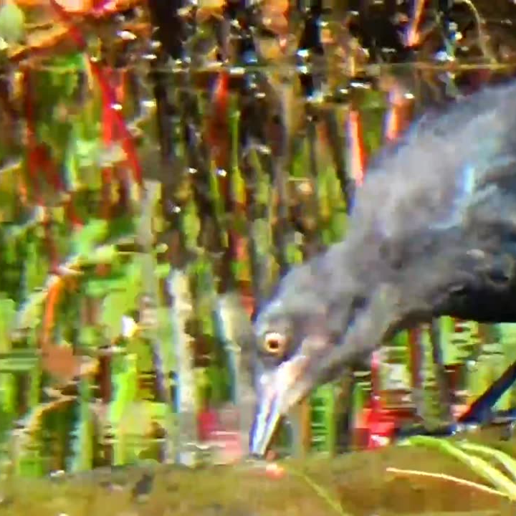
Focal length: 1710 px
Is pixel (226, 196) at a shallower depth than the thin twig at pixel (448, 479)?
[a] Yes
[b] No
b

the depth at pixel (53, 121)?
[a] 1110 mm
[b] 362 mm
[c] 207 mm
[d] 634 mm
d

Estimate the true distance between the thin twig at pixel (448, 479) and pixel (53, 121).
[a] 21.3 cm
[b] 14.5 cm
a

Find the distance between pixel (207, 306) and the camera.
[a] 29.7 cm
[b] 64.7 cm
b

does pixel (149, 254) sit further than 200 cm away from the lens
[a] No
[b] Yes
a

